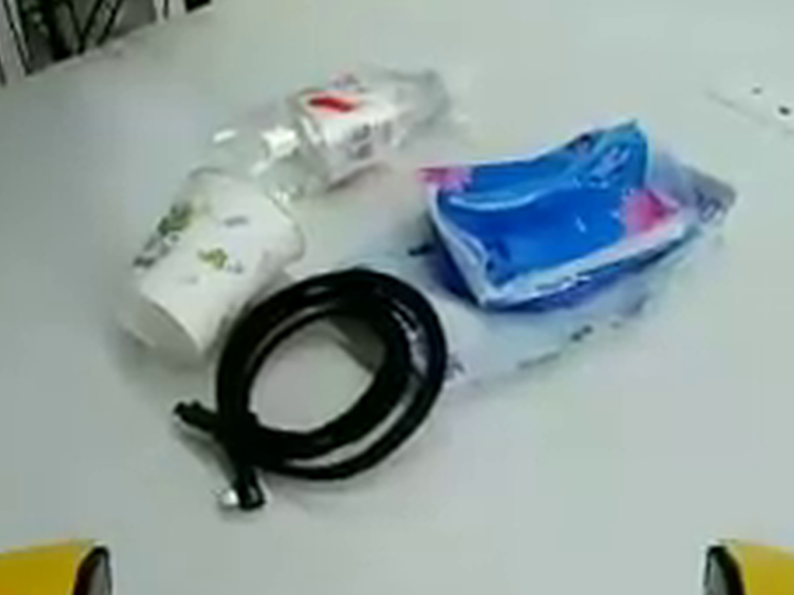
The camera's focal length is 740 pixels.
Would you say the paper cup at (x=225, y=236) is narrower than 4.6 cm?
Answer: no
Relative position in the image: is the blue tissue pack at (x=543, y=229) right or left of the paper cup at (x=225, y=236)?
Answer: right
